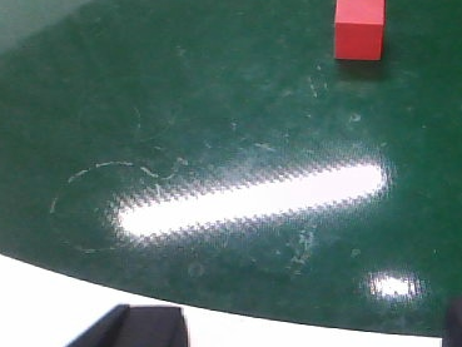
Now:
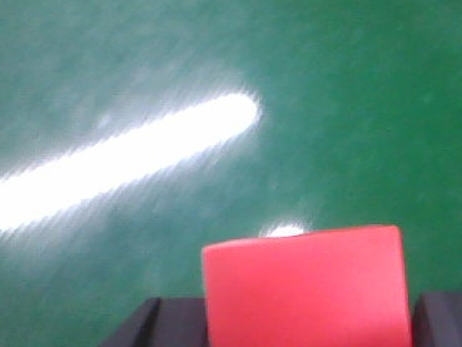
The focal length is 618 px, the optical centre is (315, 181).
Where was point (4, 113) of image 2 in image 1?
[203, 76]
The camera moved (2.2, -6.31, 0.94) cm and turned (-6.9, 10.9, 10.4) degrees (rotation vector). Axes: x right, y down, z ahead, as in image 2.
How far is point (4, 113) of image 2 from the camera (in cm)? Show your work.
In image 1: (203, 76)
Lens distortion: small
Corrected for the turn = (203, 76) rotated by (6.9, -10.9, -10.4) degrees = (45, 24)
Disparity in y = 24 - 113 = -89 px
Pixels from centre = 24 - 181 = -157 px
Depth = (focal length * move down - pixels from centre * move ahead) / disparity = (618 * (-6.31) - (-157) * 0.94) / (-89) = (-3899.58 - (-147.58)) / (-89) = -3752 / (-89) = 42.2 cm
